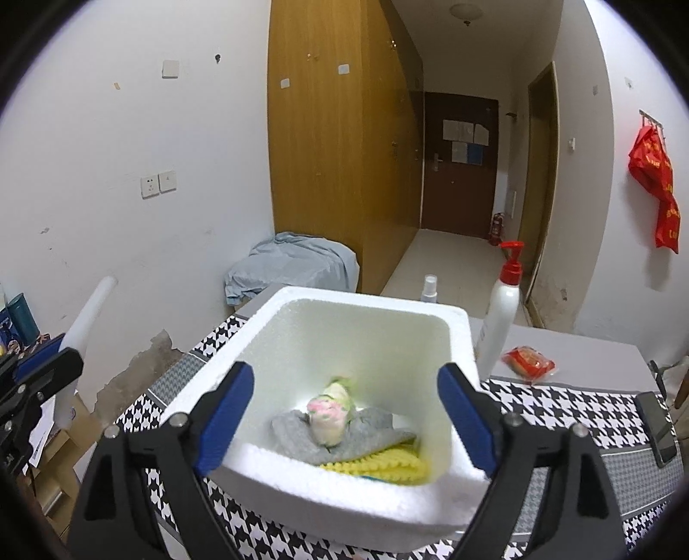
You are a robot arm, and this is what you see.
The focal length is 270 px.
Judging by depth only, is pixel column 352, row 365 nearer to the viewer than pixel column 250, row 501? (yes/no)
no
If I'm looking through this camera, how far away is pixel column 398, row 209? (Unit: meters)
2.173
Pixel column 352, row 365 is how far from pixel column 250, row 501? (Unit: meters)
0.163
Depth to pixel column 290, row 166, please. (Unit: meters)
1.372
